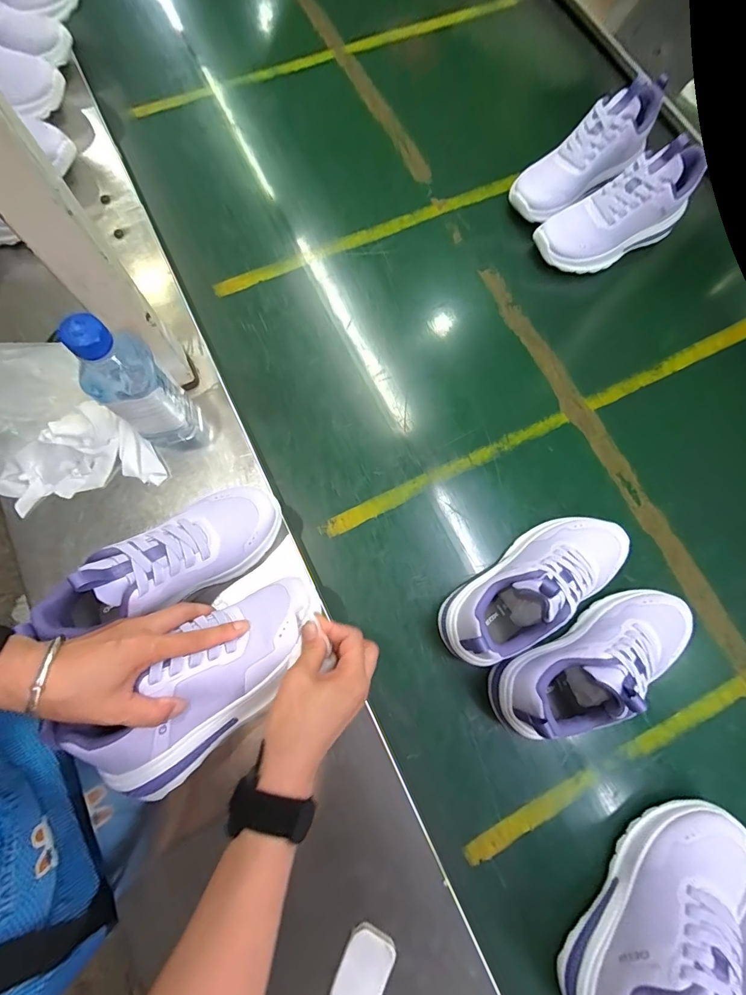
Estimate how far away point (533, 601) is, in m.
0.37
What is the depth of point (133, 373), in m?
0.36
